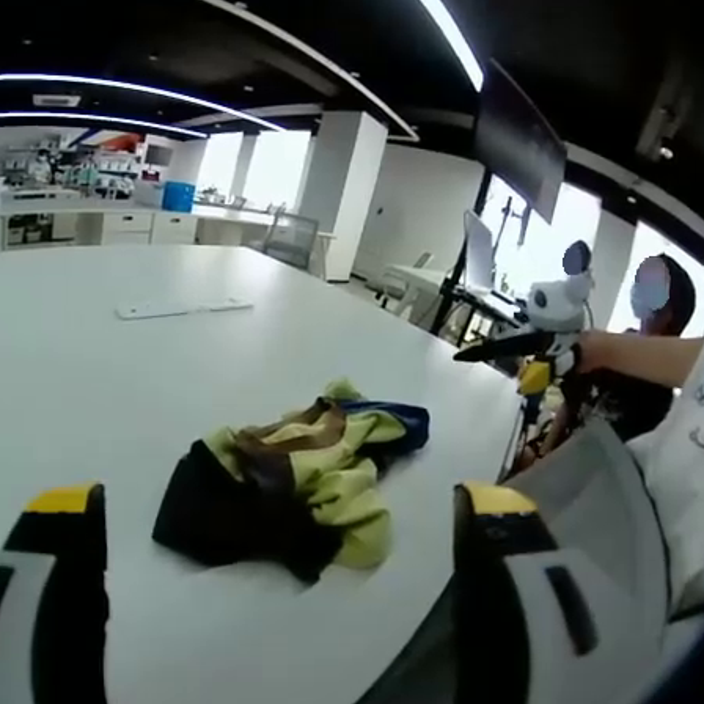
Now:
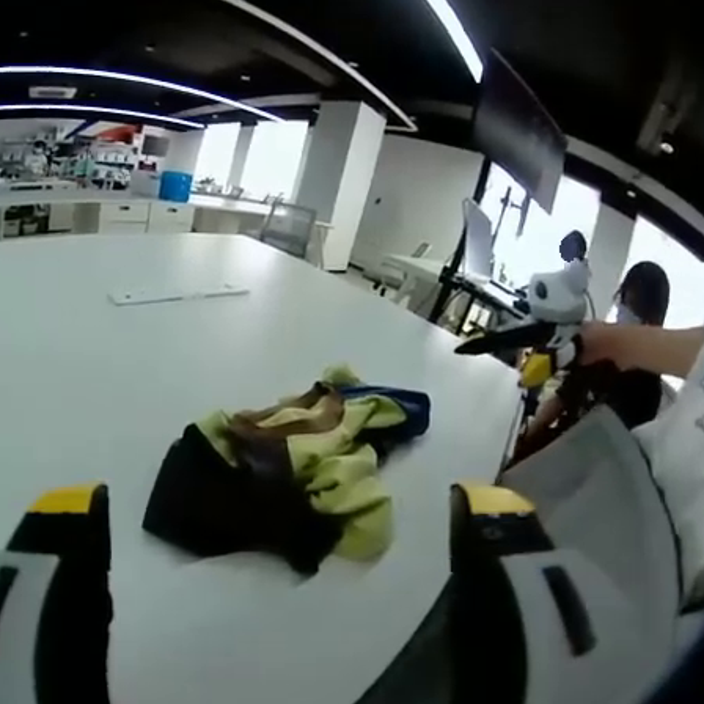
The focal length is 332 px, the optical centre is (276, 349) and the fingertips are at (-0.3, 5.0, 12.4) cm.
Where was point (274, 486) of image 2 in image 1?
[277, 499]
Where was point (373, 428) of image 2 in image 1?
[373, 442]
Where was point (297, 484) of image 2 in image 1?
[300, 497]
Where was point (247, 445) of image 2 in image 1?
[253, 461]
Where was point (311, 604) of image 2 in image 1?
[312, 611]
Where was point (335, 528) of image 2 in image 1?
[335, 538]
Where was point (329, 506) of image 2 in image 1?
[329, 518]
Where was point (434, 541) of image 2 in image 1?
[431, 552]
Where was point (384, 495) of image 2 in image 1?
[382, 508]
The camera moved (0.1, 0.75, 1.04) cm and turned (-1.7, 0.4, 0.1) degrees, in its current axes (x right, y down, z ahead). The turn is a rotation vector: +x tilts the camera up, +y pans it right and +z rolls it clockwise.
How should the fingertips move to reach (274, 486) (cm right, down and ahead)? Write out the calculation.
Match in image 1: (277, 499)
Lens distortion: small
Without the rotation = (277, 499) rotated by (1.7, -0.4, -0.1) degrees = (275, 487)
Disparity in x = 275 − 274 = 1 px, too small to triangulate
Estimated depth ≈ 21.2 cm
Right of the camera ≈ -0.2 cm
Down from the camera ≈ 9.3 cm
From the fingertips = (right, down, depth) − fingertips = (-0.2, 9.3, 21.2) − (-0.3, 5.0, 12.4) = (0.1, 4.3, 8.8) cm
Between the fingers? no
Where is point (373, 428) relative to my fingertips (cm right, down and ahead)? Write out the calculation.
Match in image 1: (373, 442)
Lens distortion: small
Without the rotation = (373, 442) rotated by (1.7, -0.4, -0.1) degrees = (370, 431)
Disparity in x = 370 − 373 = -3 px, too small to triangulate
Estimated depth ≈ 31.9 cm
Right of the camera ≈ 9.8 cm
Down from the camera ≈ 8.0 cm
From the fingertips = (right, down, depth) − fingertips = (9.8, 8.0, 31.9) − (-0.3, 5.0, 12.4) = (10.1, 3.0, 19.5) cm
Between the fingers? no
